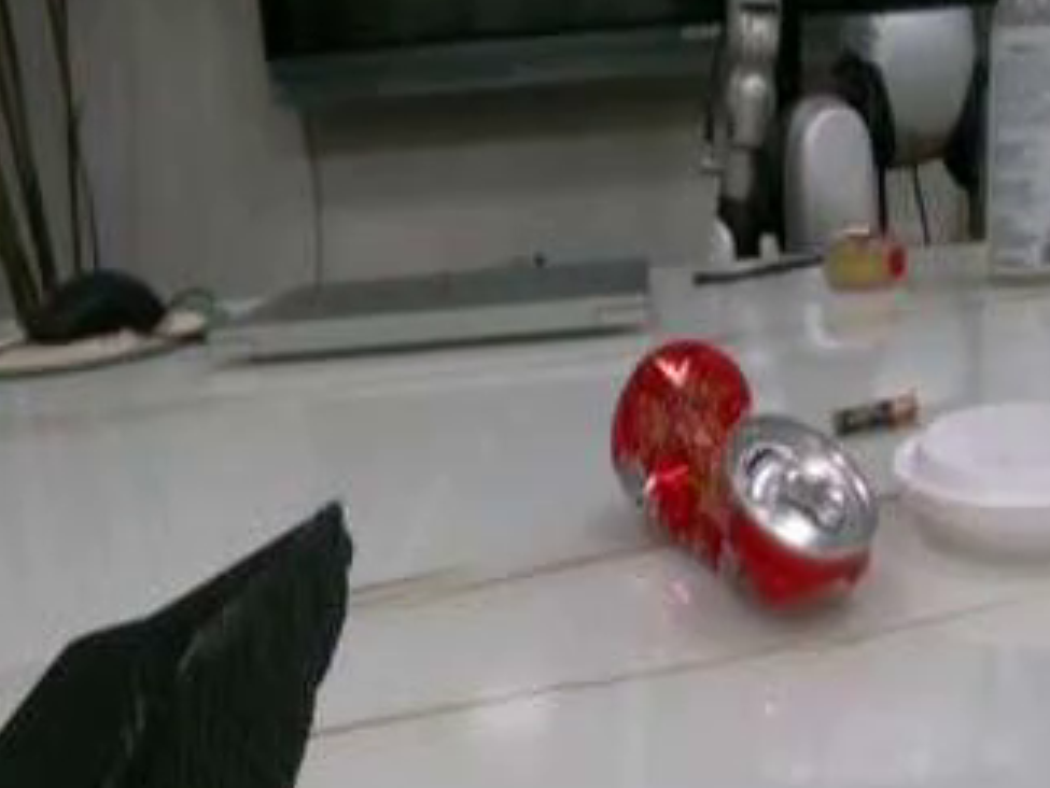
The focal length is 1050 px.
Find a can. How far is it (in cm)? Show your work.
Position in the image: (799, 502)
Edges: (723, 509), (878, 515)
Apparent span = sqrt((878 - 723)^2 + (515 - 509)^2) = 155 px
Real span: about 5.1 cm
Distance = focal length * real span / apparent span = 1050 * 5.1 / 155 = 34.5 cm
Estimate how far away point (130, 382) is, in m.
0.69
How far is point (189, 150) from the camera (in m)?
2.43
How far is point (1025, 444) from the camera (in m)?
0.40
